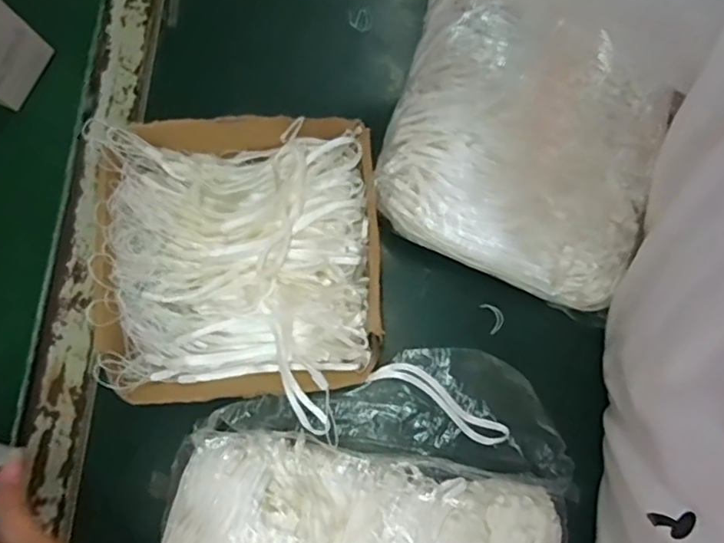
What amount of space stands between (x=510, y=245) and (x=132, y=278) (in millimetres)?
270

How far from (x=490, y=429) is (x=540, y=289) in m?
0.110

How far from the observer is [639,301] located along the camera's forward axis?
1.144 ft

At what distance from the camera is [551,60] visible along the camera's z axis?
453mm

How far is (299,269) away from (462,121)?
15.8 cm

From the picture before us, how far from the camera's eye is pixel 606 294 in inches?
16.76

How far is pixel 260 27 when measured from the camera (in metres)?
0.564

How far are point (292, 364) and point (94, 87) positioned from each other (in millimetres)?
292

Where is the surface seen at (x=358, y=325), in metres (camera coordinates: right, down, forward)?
(-0.002, 0.038, 0.412)

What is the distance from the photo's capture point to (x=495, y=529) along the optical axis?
0.376m

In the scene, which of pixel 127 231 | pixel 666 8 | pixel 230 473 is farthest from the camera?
pixel 127 231

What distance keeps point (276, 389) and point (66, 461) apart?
16.6 centimetres

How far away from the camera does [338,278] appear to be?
0.427 meters

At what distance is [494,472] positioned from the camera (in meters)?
0.417

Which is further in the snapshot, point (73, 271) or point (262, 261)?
point (73, 271)

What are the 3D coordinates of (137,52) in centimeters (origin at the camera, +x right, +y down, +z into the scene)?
(-18.7, -18.3, 51.0)

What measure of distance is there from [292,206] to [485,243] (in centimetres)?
14.1

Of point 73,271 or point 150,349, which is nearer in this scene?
point 150,349

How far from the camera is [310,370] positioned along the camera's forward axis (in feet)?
1.354

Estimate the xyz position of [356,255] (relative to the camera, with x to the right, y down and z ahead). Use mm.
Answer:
(-4, -12, 434)

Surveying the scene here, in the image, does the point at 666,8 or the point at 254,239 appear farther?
the point at 254,239

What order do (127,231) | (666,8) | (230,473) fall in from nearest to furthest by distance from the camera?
(666,8)
(230,473)
(127,231)

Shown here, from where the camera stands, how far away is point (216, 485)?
38.8 cm
